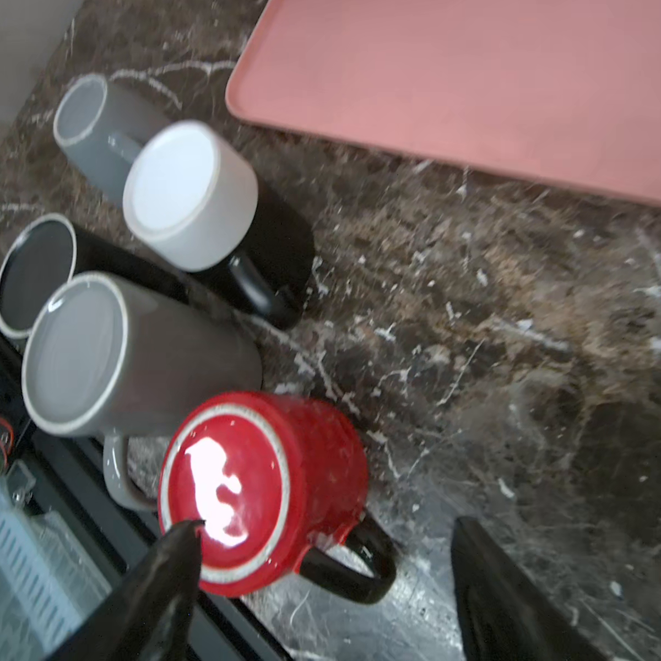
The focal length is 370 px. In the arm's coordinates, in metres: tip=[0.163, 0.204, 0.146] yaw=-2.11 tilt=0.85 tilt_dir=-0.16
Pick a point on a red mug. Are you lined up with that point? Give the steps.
Red mug: at (254, 491)
Spot straight below the gripper: (410, 489)
Error right in the picture ≈ -0.051 m
Error up in the picture ≈ 0.005 m
Picture right, in the arm's axes = (cos(yaw), sin(yaw)) = (cos(-2.11), sin(-2.11)) = (-0.513, -0.858)
Picture up, in the arm's axes = (-sin(yaw), cos(yaw)) = (0.858, -0.513)
Move = error right · picture right + error up · picture up = -0.051 · (-0.513, -0.858) + 0.005 · (0.858, -0.513) = (0.030, 0.041) m
New position = tip + move = (0.163, 0.204) + (0.030, 0.041) = (0.193, 0.245) m
Length of the move = √(0.030² + 0.041²) = 0.051 m
Lined up (within 0.02 m)? 0.051 ≥ 0.02, so no
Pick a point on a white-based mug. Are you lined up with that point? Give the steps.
White-based mug: at (190, 194)
Spot straight below the gripper: (410, 489)
Error right in the picture ≈ -0.086 m
Error up in the picture ≈ 0.141 m
Picture right, in the arm's axes = (cos(yaw), sin(yaw)) = (cos(-2.11), sin(-2.11)) = (-0.513, -0.858)
Picture up, in the arm's axes = (-sin(yaw), cos(yaw)) = (0.858, -0.513)
Move = error right · picture right + error up · picture up = -0.086 · (-0.513, -0.858) + 0.141 · (0.858, -0.513) = (0.165, 0.001) m
New position = tip + move = (0.163, 0.204) + (0.165, 0.001) = (0.328, 0.205) m
Length of the move = √(0.165² + 0.001²) = 0.165 m
Lined up (within 0.02 m)? 0.165 ≥ 0.02, so no
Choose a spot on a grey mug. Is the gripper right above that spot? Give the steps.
Grey mug: at (116, 353)
Spot straight below the gripper: (410, 489)
Error right in the picture ≈ -0.110 m
Error up in the picture ≈ 0.060 m
Picture right, in the arm's axes = (cos(yaw), sin(yaw)) = (cos(-2.11), sin(-2.11)) = (-0.513, -0.858)
Picture up, in the arm's axes = (-sin(yaw), cos(yaw)) = (0.858, -0.513)
Move = error right · picture right + error up · picture up = -0.110 · (-0.513, -0.858) + 0.060 · (0.858, -0.513) = (0.108, 0.064) m
New position = tip + move = (0.163, 0.204) + (0.108, 0.064) = (0.271, 0.268) m
Length of the move = √(0.108² + 0.064²) = 0.126 m
Lined up (within 0.02 m)? 0.126 ≥ 0.02, so no
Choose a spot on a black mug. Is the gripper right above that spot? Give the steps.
Black mug: at (36, 274)
Spot straight below the gripper: (410, 489)
Error right in the picture ≈ -0.218 m
Error up in the picture ≈ 0.125 m
Picture right, in the arm's axes = (cos(yaw), sin(yaw)) = (cos(-2.11), sin(-2.11)) = (-0.513, -0.858)
Picture up, in the arm's axes = (-sin(yaw), cos(yaw)) = (0.858, -0.513)
Move = error right · picture right + error up · picture up = -0.218 · (-0.513, -0.858) + 0.125 · (0.858, -0.513) = (0.219, 0.123) m
New position = tip + move = (0.163, 0.204) + (0.219, 0.123) = (0.382, 0.327) m
Length of the move = √(0.219² + 0.123²) = 0.251 m
Lined up (within 0.02 m)? 0.251 ≥ 0.02, so no
